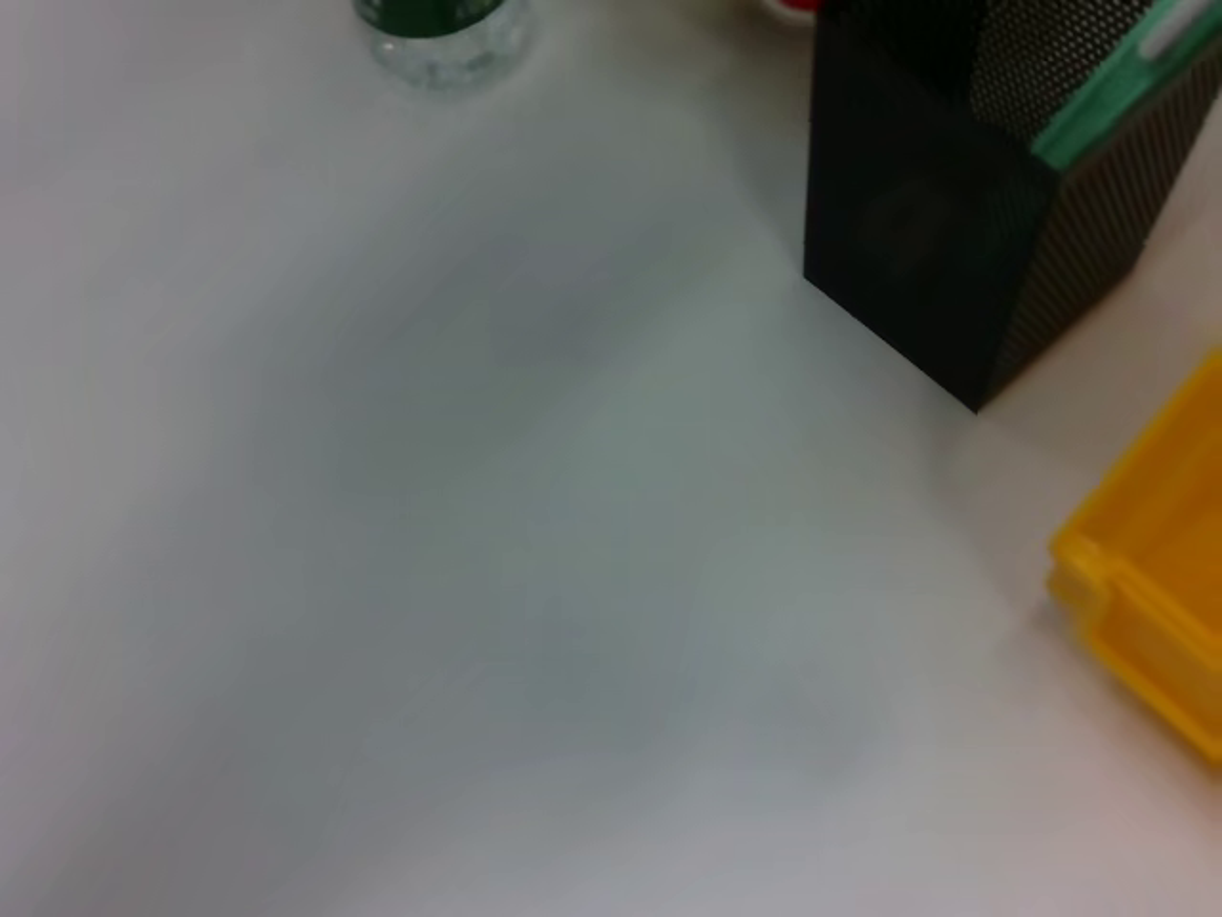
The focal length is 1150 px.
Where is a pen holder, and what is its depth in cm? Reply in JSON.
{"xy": [944, 222], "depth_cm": 28.5}
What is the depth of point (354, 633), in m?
0.332
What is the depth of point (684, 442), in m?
0.345
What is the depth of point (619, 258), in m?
0.376
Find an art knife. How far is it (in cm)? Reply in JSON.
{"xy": [1116, 98], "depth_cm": 27.9}
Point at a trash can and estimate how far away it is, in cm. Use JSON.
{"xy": [1156, 602], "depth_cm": 24.6}
